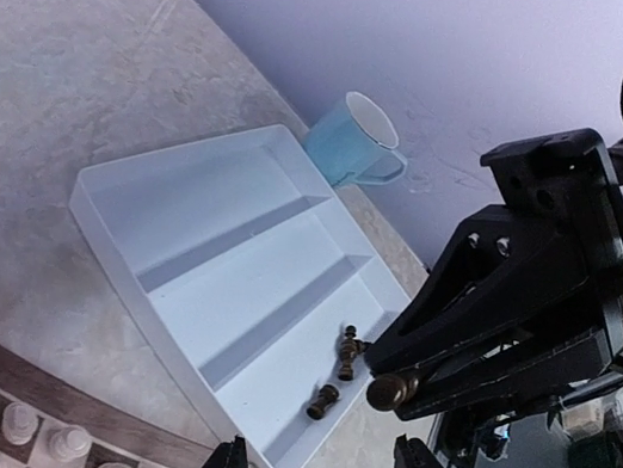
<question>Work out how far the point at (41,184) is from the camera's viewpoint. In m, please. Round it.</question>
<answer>0.28 m</answer>
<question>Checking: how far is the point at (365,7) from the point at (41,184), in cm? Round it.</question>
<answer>49 cm</answer>
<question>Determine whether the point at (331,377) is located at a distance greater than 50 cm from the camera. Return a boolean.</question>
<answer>false</answer>
